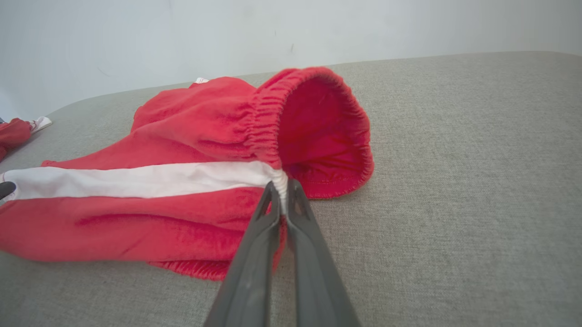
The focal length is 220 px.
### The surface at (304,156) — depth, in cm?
15.3 centimetres.

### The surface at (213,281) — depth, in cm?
13.3 centimetres.

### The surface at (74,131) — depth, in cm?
31.0 centimetres.

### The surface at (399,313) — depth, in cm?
10.7 centimetres.

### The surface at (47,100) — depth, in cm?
73.9 centimetres.

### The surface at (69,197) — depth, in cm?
17.3 centimetres.

